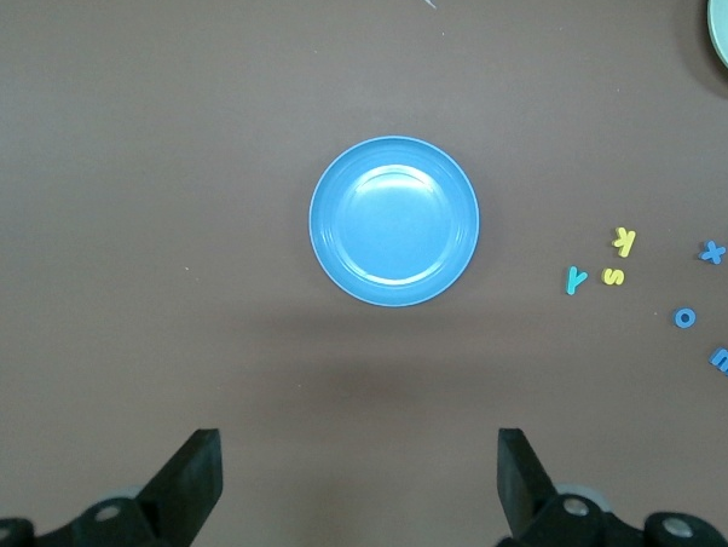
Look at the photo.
the blue plate at [393, 211] height off gripper centerline, wrist view = up by 87 mm
the blue plate at [393, 211] forward offset from the fingertips along the tool axis = 404 mm
the blue plate at [393, 211] left-right relation to gripper = right
